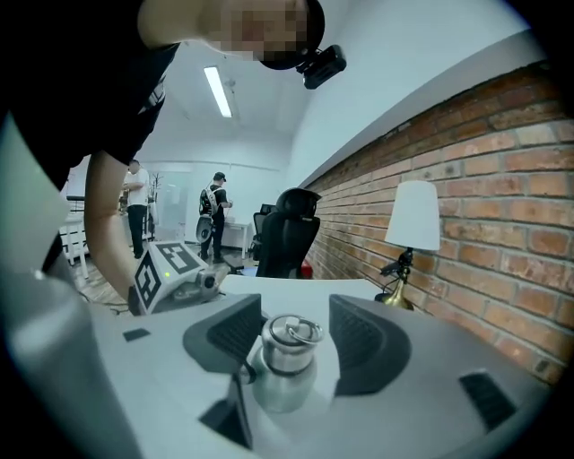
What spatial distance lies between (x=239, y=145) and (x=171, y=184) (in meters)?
2.138

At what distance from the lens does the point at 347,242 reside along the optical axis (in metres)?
0.789

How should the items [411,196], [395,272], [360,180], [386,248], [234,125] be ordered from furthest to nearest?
[234,125]
[360,180]
[386,248]
[395,272]
[411,196]

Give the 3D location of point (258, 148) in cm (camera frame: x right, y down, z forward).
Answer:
(-81.9, -200.9, 311.4)

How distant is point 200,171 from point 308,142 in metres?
3.029

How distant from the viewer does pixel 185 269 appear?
0.471 ft

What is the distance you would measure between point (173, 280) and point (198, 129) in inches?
177.52

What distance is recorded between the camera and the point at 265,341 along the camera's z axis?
95 millimetres

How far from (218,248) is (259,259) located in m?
2.087

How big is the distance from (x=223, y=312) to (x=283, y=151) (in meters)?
3.706

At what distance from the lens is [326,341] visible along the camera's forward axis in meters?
0.231

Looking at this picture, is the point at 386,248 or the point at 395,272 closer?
the point at 395,272

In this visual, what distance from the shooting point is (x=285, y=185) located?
3157 millimetres

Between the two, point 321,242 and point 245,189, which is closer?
point 321,242

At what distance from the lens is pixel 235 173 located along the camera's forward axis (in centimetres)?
311.4

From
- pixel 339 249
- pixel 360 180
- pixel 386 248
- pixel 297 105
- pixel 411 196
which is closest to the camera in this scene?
pixel 411 196

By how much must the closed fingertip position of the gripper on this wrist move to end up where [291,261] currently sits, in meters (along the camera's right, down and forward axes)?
(0.008, 0.171, 0.766)

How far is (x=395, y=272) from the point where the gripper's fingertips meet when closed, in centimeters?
38.8

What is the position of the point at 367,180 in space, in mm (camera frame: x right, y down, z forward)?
(413, -253, 658)

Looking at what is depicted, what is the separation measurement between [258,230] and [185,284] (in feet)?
6.385

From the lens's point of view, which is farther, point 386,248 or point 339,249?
point 339,249

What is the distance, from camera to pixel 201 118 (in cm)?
263.4

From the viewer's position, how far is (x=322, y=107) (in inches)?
40.48

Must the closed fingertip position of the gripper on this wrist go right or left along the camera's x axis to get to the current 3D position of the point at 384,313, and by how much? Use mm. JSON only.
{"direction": "right", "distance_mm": 63}

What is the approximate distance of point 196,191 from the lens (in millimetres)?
3035

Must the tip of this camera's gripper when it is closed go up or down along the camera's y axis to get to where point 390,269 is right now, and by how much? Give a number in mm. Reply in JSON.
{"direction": "down", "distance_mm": 68}

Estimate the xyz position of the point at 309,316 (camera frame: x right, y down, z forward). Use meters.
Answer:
(0.048, 0.229, 0.307)
